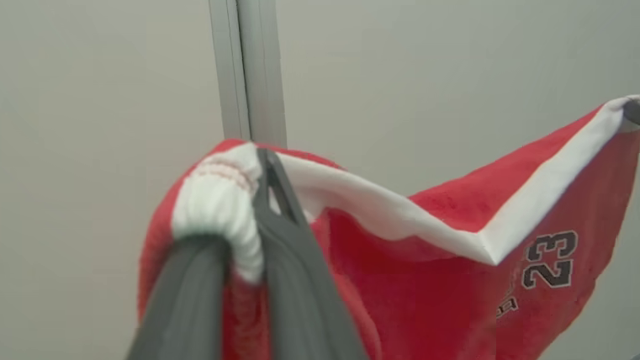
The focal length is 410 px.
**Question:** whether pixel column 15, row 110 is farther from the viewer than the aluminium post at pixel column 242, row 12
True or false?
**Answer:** false

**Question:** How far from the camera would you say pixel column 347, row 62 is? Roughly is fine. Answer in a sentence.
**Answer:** Pixel column 347, row 62 has a depth from the camera of 0.43 metres.

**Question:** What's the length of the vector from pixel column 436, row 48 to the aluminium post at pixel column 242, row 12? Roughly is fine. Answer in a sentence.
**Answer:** Pixel column 436, row 48 and the aluminium post at pixel column 242, row 12 are 0.24 metres apart.

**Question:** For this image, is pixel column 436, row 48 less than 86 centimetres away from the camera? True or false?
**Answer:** true

